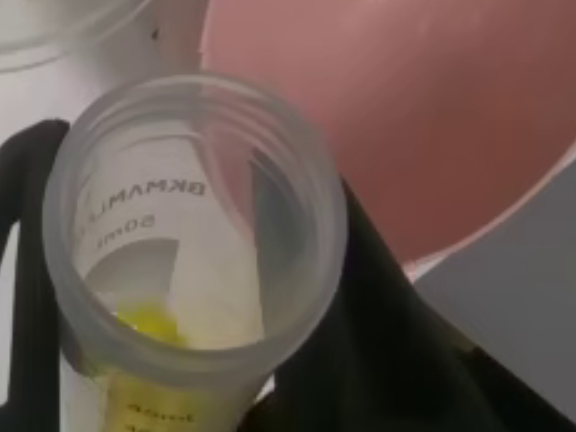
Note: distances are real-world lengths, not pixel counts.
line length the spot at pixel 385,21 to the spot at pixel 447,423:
22 cm
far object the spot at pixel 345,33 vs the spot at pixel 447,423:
The spot at pixel 345,33
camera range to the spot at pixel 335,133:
29 cm
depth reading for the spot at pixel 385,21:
29 cm
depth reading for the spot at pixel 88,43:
24 cm
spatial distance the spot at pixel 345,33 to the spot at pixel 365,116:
3 cm
